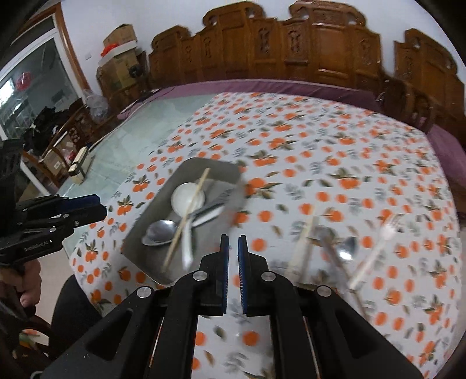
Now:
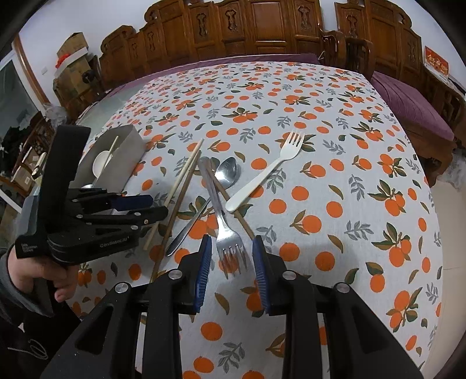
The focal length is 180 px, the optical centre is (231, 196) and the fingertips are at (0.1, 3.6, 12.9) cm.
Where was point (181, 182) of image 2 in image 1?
[301, 250]
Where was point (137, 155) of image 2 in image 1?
[237, 202]
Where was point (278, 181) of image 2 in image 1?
[380, 260]
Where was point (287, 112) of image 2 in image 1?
[381, 183]
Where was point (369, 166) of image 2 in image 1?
[432, 247]
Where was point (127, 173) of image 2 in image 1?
[226, 223]
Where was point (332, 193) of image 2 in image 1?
[410, 272]
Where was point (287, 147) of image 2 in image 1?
[387, 228]
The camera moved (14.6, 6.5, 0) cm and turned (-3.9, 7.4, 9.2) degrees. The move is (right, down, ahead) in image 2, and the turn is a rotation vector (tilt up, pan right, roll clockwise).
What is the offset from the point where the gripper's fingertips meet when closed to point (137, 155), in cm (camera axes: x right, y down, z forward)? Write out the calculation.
In image 1: (237, 202)
Lens distortion: too large to triangulate
Depth by eye ≈ 28.5 cm
Right of the camera ≈ -16.9 cm
Down from the camera ≈ -7.4 cm
Offset = (right, down, depth) - fingertips = (-16.9, -7.4, 28.5) - (0.1, 3.6, 12.9) = (-17.0, -11.0, 15.6) cm
Would closing now pinch that exact spot? no
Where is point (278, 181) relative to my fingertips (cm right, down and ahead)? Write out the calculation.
In image 1: (380, 260)
Lens distortion: too large to triangulate
Depth by eye ≈ 21.4 cm
Right of the camera = (x - centre x) * depth / focal length = (278 - 231) * 21.4 / 180 = 5.6 cm
Down from the camera = (y - centre y) * depth / focal length = (181 - 196) * 21.4 / 180 = -1.8 cm
Offset = (right, down, depth) - fingertips = (5.6, -1.8, 21.4) - (0.1, 3.6, 12.9) = (5.5, -5.4, 8.5) cm
Would closing now pinch that exact spot? no
